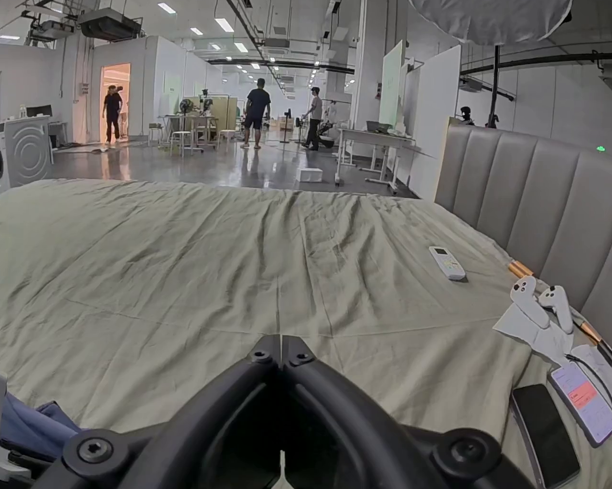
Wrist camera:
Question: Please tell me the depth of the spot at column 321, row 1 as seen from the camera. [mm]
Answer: 5235 mm

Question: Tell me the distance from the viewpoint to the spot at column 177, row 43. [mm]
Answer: 5853 mm

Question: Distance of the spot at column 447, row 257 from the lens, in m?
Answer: 0.601 m

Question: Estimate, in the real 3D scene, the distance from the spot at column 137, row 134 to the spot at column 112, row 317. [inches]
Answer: 293.9 in

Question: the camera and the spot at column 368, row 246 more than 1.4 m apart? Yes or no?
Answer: No

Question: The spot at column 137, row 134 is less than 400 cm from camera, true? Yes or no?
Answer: No

